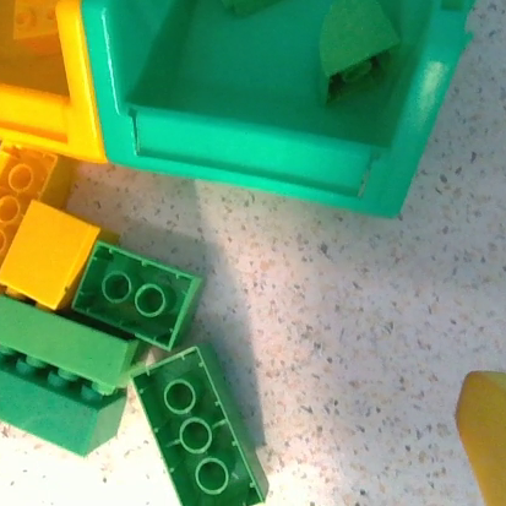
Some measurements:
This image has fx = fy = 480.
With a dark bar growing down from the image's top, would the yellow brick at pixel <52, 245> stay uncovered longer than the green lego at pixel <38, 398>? No.
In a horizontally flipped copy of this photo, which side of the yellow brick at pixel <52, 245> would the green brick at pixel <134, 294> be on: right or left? Left.
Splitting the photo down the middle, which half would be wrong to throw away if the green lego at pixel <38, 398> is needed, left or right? Left.
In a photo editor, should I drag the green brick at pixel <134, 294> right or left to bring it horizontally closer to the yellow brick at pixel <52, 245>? Left.
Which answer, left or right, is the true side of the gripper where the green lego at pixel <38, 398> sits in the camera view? Left.
